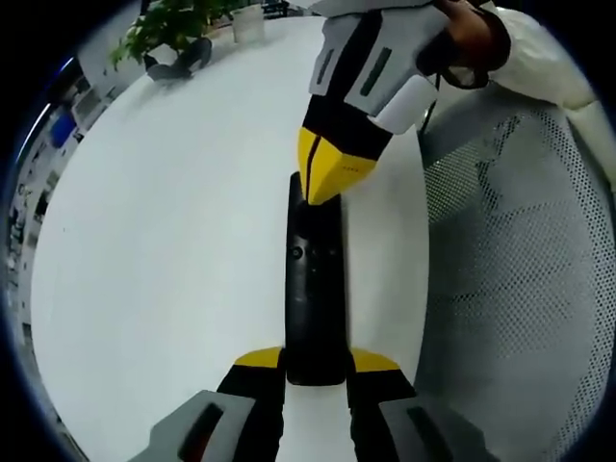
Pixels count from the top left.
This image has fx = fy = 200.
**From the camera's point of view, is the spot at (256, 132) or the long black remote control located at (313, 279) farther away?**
Looks like the spot at (256, 132).

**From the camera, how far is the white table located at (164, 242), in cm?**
I'd say 14.7 cm.

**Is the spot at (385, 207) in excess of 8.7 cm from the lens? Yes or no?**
Yes.

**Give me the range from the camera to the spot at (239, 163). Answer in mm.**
About 173 mm from the camera.

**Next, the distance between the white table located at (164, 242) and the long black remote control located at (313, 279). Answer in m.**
0.141 m or so.

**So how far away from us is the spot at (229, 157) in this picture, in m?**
It's roughly 0.175 m from the lens.

